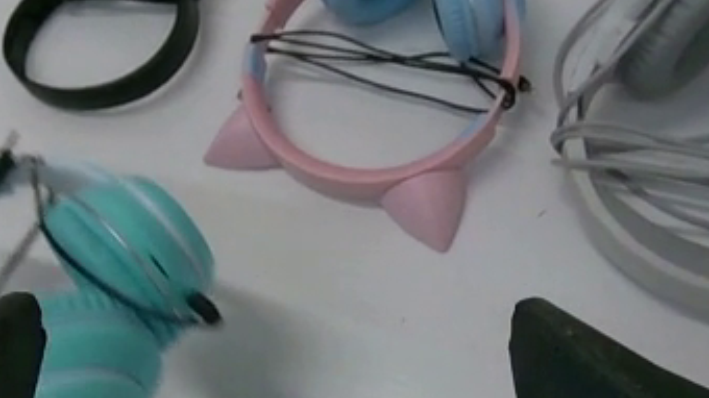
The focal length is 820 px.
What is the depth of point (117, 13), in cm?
62.7
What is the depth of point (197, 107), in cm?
56.6
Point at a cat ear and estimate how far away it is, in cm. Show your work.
Position in the image: (426, 205)
Edges: (410, 234), (442, 169)
Apparent size = sqrt((442 - 410)^2 + (234 - 169)^2) = 72 px
Real size ≈ 4.3 cm
Distance = focal length * real size / apparent size = 820 * 4.3 / 72 = 49.0 cm
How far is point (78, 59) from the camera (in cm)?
61.1
